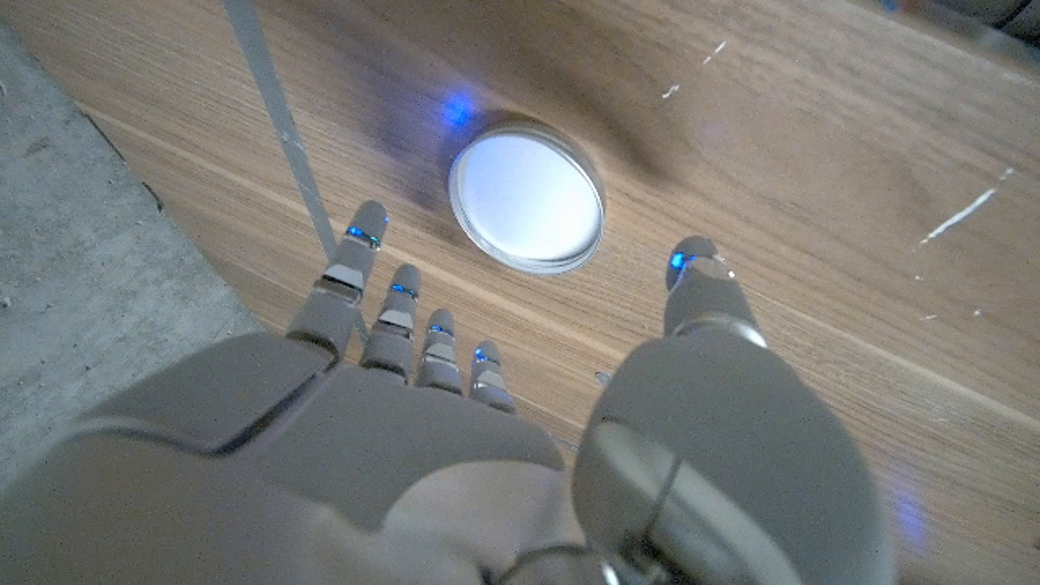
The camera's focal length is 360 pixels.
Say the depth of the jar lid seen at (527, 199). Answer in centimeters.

18.3cm

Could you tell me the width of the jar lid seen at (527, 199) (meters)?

0.080m

